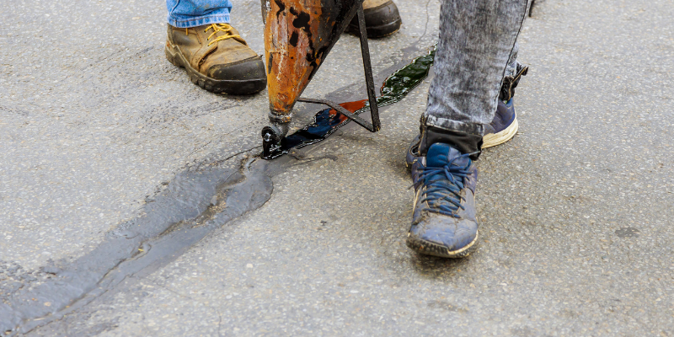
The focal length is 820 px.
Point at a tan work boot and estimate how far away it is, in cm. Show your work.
Location: (216, 58)
Opposite edges: (168, 35), (266, 82)
Apparent size = √((266 − 168)² + (82 − 35)²) = 109 px
Actual size ≈ 30.9 cm
Depth = focal length × actual size ÷ apparent size = 820 × 30.9 ÷ 109 = 232.5 cm
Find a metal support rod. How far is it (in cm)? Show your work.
Location: (367, 71)
Opposite edges: (361, 5), (376, 131)
Apparent size = √((376 − 361)² + (131 − 5)²) = 127 px
Actual size ≈ 31.5 cm
Depth = focal length × actual size ÷ apparent size = 820 × 31.5 ÷ 127 = 203.4 cm
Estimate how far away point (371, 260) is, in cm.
178.1
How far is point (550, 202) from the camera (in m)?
1.963
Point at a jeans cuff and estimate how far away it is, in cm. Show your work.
Location: (199, 21)
Opposite edges: (168, 24), (228, 18)
Apparent size = √((228 − 168)² + (24 − 18)²) = 60 px
Actual size ≈ 17.3 cm
Depth = focal length × actual size ÷ apparent size = 820 × 17.3 ÷ 60 = 236.4 cm
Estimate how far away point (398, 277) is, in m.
1.744
